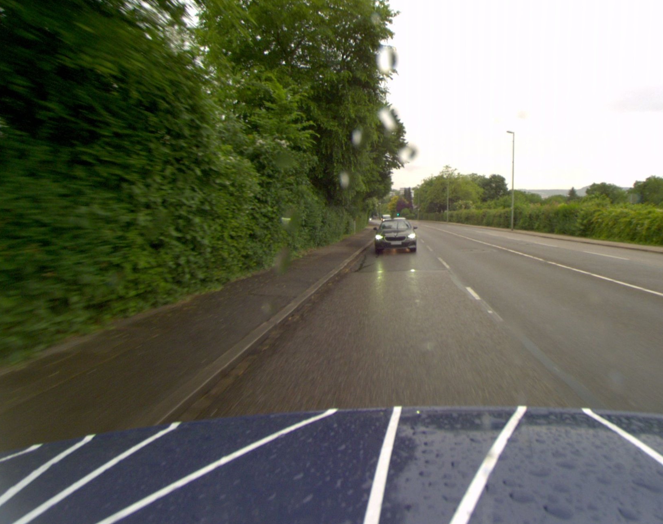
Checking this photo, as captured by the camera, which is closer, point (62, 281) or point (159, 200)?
point (62, 281)

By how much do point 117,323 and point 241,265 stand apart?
352 centimetres

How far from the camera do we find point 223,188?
7958 mm

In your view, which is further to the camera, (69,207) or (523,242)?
(523,242)

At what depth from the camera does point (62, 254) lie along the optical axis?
444 centimetres

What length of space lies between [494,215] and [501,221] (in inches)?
131

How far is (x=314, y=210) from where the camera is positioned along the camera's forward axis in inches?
626

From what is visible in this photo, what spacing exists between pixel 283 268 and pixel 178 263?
17.3ft

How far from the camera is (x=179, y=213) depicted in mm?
6231

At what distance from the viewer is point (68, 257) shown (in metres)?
4.52

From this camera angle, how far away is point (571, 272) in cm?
940

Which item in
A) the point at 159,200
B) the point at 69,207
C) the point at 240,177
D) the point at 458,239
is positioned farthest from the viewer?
the point at 458,239

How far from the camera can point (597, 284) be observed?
24.8ft

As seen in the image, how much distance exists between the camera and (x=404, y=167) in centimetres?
3586

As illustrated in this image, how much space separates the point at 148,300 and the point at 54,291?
1887mm

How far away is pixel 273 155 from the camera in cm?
961

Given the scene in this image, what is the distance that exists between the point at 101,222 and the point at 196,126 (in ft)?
7.46

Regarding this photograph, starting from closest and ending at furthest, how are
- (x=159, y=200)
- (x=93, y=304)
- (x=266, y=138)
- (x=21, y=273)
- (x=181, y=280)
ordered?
(x=21, y=273) < (x=93, y=304) < (x=159, y=200) < (x=181, y=280) < (x=266, y=138)

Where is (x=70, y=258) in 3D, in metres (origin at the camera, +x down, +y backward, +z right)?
(-0.07, -4.44, -2.64)

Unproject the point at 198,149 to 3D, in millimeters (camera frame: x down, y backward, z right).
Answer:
(-1798, -6124, -2010)

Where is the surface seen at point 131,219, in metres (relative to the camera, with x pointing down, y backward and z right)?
(-0.60, -5.42, -2.56)

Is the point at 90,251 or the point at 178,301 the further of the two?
the point at 178,301

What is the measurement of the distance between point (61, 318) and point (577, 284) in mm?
9317
